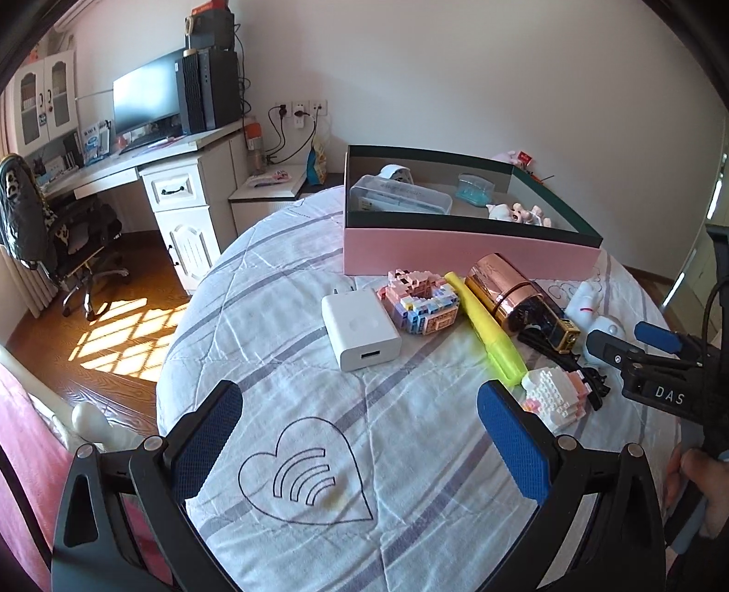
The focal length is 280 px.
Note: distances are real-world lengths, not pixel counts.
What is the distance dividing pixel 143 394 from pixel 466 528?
3.918 ft

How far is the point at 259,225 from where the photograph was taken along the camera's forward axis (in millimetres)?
304

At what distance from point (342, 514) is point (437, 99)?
57.50 inches

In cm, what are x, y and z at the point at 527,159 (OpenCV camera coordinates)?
(85.7, -71.5, 118.7)

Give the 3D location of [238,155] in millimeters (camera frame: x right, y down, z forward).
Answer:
(-555, -629, 1061)

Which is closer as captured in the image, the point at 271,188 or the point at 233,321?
the point at 233,321

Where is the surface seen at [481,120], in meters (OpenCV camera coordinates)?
(0.581, -0.869, 1.122)

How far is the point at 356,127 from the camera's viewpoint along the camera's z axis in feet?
3.917

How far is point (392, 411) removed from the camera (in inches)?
5.97

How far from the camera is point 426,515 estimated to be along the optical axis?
10.6 centimetres

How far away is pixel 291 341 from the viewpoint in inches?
7.27

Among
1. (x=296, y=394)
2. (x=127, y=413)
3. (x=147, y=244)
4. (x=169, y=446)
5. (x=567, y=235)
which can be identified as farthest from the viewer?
(x=147, y=244)

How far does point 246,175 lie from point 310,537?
1377 millimetres

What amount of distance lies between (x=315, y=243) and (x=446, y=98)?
126.9 cm

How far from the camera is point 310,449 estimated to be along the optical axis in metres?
0.131

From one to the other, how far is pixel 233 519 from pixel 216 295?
0.172 meters

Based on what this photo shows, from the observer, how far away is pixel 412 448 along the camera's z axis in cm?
13.4

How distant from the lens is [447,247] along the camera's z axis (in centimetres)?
23.0

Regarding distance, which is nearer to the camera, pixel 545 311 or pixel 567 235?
pixel 545 311

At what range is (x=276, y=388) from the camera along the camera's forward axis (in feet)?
0.516

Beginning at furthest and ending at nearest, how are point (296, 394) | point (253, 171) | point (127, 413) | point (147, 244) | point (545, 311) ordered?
point (147, 244) → point (253, 171) → point (127, 413) → point (545, 311) → point (296, 394)

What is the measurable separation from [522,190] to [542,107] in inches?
48.48

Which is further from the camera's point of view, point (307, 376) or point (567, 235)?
point (567, 235)
